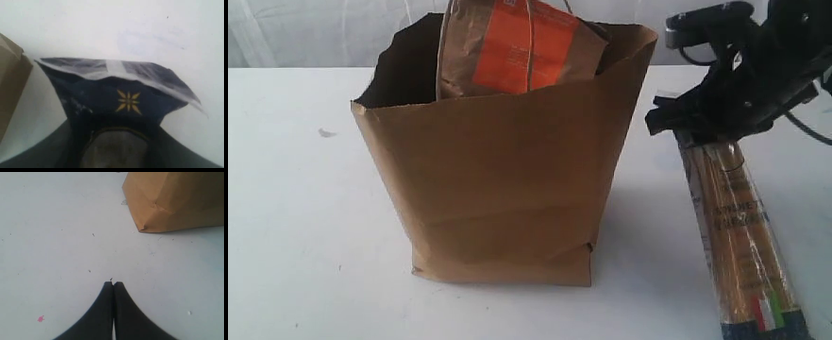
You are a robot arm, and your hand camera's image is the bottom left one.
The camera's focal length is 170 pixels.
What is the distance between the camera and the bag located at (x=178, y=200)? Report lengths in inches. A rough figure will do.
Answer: 11 in
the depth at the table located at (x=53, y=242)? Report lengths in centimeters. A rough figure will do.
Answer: 29 cm
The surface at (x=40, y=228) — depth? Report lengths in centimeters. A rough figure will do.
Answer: 30 cm
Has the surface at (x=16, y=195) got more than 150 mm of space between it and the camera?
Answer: yep
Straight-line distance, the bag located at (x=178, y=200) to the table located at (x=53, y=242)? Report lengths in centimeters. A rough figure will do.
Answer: 22 cm
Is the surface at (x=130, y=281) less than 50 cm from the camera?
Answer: yep
